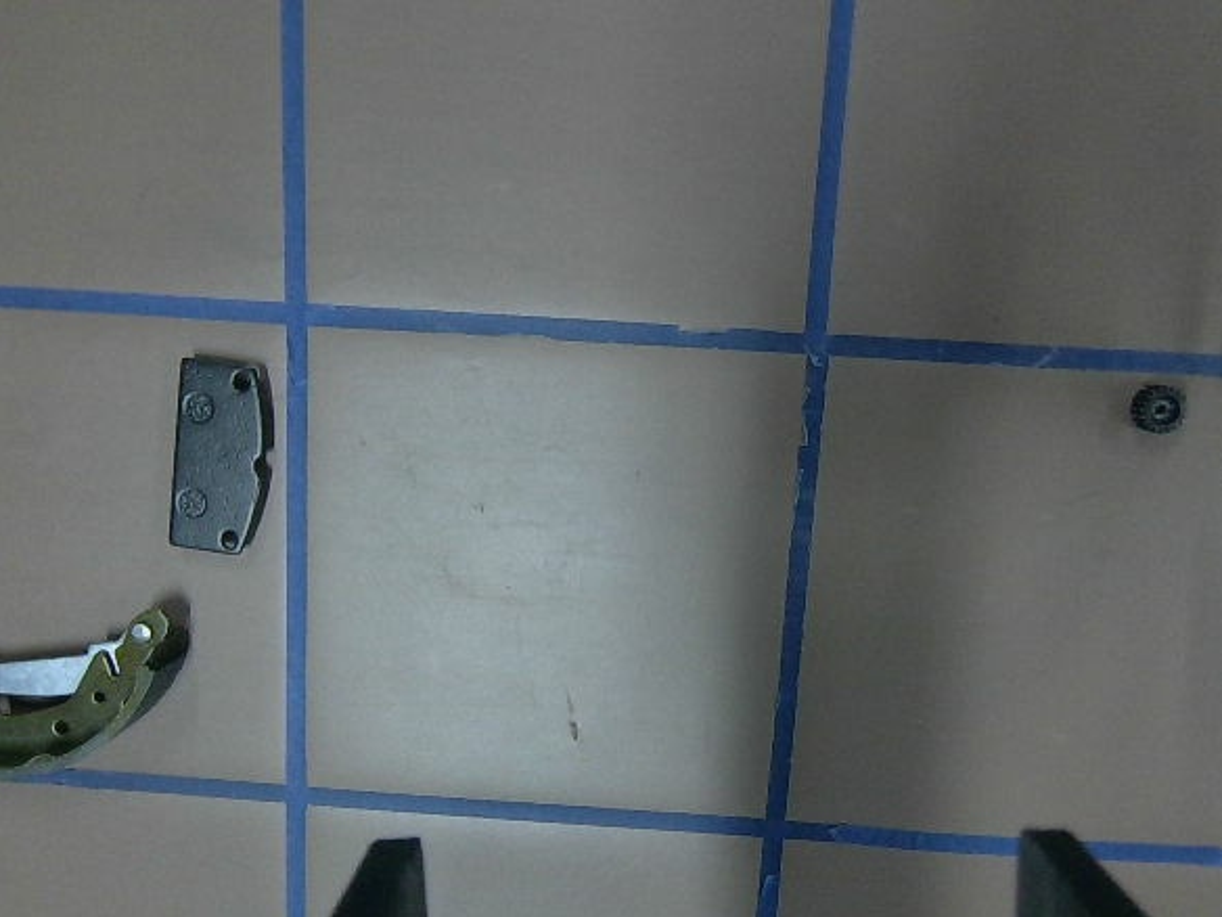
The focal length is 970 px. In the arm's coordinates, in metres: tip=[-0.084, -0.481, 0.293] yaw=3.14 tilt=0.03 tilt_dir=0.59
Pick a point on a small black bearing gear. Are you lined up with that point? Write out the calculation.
Small black bearing gear: at (1158, 407)
Where the gripper would land: (688, 543)
Gap right in the picture ≈ 0.211 m
Gap up in the picture ≈ 0.059 m
Picture right, in the arm's axes = (cos(yaw), sin(yaw)) = (cos(3.14), sin(3.14)) = (-1.000, 0.002)
Picture up, in the arm's axes = (-sin(yaw), cos(yaw)) = (-0.002, -1.000)
Move = gap right * picture right + gap up * picture up = 0.211 * (-1.000, 0.002) + 0.059 * (-0.002, -1.000) = (-0.211, -0.059) m
New position = tip + move = (-0.084, -0.481) + (-0.211, -0.059) = (-0.295, -0.540) m
Length of the move = sqrt((-0.211)^2 + (-0.059)^2) = 0.219 m
Lined up (within 0.02 m)? 0.219 >= 0.02, so no
